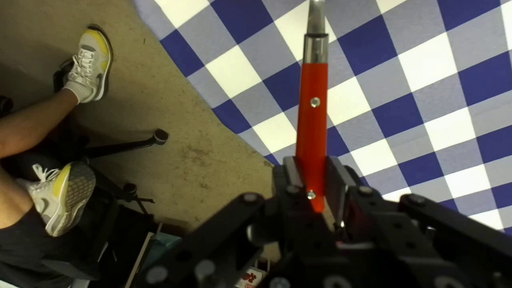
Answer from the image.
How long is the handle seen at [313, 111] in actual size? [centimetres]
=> Roughly 7 cm
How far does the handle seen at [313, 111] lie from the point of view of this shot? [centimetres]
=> Roughly 15 cm
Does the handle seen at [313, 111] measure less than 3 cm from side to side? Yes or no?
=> Yes
